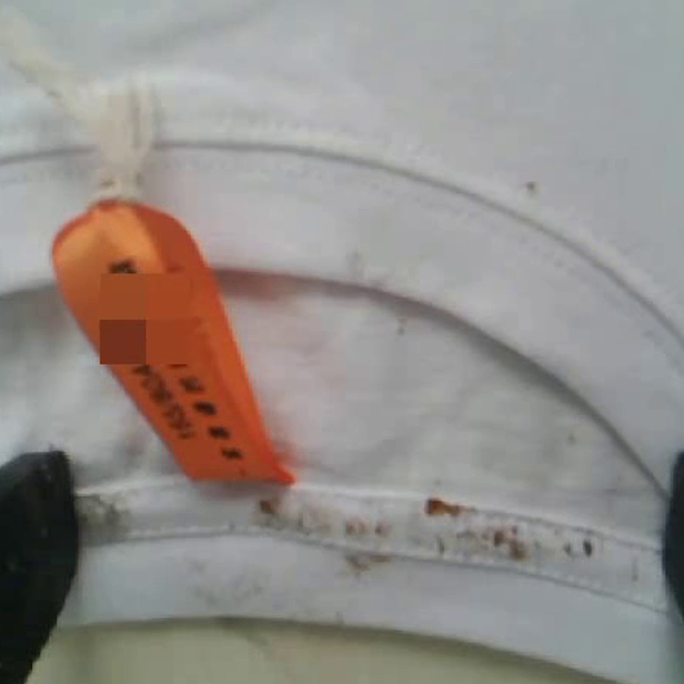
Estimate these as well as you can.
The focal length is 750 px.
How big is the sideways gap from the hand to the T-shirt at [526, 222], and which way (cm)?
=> 2.2 centimeters to the right
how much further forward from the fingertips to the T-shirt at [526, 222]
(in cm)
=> 0.7 centimeters
